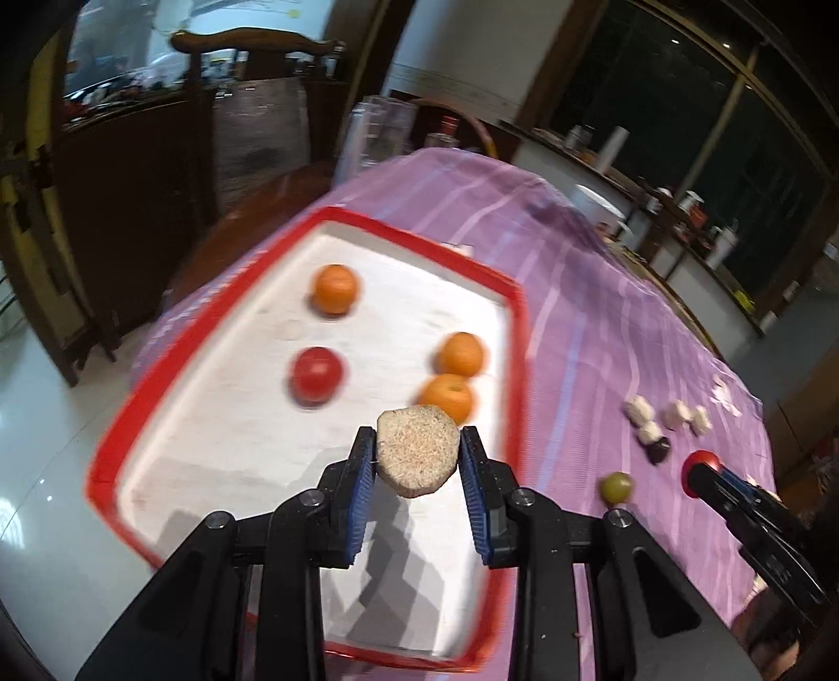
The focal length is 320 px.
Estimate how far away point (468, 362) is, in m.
0.209
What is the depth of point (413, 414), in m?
0.120
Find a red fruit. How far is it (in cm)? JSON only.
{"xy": [315, 375], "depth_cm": 16.6}
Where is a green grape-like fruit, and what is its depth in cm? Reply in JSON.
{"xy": [616, 485], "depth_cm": 19.0}
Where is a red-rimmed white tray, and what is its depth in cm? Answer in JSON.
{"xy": [517, 335], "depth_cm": 24.9}
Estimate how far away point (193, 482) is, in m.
0.127
